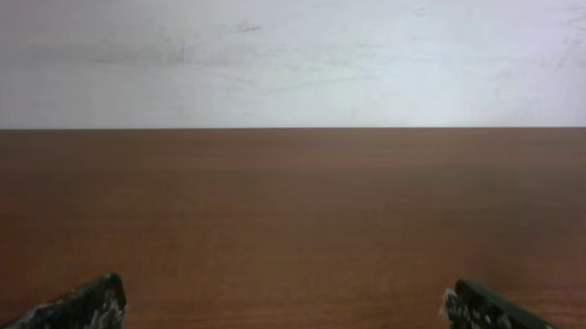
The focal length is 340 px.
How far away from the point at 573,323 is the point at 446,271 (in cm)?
10.3

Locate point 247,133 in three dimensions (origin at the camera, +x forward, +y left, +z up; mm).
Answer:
(608, 82, 55)

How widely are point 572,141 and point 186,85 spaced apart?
27.04 inches

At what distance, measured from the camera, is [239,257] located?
34.2 centimetres

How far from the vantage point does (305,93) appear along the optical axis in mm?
604

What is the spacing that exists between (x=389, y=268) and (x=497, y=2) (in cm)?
47.7

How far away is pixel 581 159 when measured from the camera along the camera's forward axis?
1.752 feet

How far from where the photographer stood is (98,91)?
59.2 cm

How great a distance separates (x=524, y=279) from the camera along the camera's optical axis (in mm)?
318

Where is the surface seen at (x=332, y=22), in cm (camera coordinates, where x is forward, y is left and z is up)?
(54.9, -6.4, 22.8)

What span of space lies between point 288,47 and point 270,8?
6.5cm

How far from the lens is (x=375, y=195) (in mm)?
439

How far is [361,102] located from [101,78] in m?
0.45

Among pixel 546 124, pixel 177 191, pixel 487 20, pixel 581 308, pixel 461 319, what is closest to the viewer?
pixel 461 319

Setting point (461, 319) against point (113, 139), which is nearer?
point (461, 319)

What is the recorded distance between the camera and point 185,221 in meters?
0.39

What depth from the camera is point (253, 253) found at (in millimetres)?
347

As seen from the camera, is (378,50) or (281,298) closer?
(281,298)

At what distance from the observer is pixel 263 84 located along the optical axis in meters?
0.59

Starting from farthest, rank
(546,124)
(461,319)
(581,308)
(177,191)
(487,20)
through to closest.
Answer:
1. (546,124)
2. (487,20)
3. (177,191)
4. (581,308)
5. (461,319)

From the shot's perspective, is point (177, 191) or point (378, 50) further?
point (378, 50)

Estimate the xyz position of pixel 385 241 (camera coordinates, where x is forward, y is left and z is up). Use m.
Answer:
(0.363, -0.100, -0.083)

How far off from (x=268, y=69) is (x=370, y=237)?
1.133 feet
